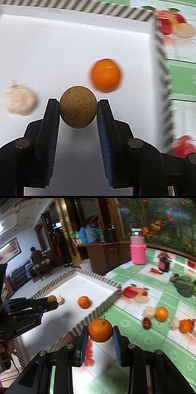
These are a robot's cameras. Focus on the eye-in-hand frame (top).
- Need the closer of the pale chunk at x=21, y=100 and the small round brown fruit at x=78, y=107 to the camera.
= small round brown fruit
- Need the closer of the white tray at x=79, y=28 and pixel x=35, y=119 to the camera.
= pixel x=35, y=119
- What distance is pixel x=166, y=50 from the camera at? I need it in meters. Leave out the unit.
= 0.250
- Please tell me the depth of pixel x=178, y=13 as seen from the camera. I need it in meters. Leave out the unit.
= 0.295
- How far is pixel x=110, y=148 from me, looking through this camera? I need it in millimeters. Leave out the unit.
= 85
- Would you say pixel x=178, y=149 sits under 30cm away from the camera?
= Yes
